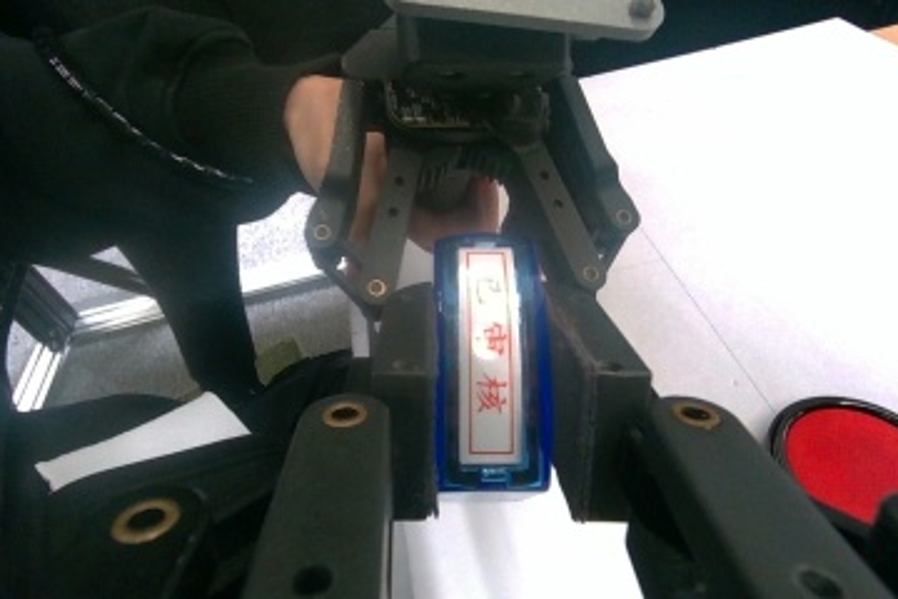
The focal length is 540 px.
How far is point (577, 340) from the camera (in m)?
0.081
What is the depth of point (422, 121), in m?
0.159
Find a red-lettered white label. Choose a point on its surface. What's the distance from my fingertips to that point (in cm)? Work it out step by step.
Where the fingertips would meet: at (480, 330), depth ≈ 11.2 cm
Red-lettered white label: at (492, 415), depth ≈ 8.2 cm
Forward = object depth − fingertip depth = 8.2 − 11.2 = -3.0 cm
Right of the fingertips ≈ -0.1 cm
Down from the fingertips ≈ 1.1 cm
Straight-line distance = √(forward² + right² + down²) = √((-3.0)² + (-0.1)² + 1.1²) = 3.2 cm
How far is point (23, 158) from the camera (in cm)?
27.0
